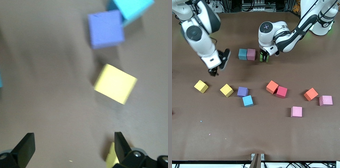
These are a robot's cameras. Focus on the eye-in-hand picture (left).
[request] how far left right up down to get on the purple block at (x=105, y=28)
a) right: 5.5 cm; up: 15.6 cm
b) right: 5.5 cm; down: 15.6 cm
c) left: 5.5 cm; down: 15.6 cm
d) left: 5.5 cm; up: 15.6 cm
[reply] a
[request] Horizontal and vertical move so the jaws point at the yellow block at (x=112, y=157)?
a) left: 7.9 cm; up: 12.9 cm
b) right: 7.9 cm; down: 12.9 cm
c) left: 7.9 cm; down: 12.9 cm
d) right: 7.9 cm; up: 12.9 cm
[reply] b
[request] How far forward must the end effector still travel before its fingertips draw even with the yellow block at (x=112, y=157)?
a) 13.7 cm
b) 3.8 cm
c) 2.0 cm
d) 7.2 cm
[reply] a
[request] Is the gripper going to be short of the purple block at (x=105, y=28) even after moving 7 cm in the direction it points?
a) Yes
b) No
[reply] a
